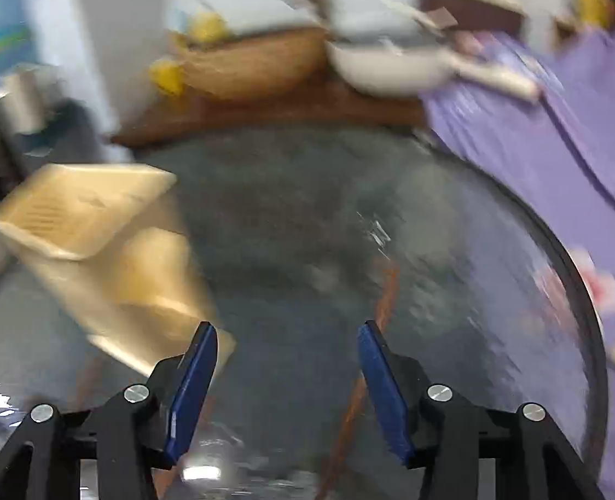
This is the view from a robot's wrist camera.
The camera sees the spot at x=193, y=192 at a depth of 45.5 centimeters.
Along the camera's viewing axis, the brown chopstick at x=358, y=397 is 22.2 centimeters out.
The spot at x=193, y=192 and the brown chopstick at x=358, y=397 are 35.8 centimeters apart.
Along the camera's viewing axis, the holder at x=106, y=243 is 13.5 centimeters out.
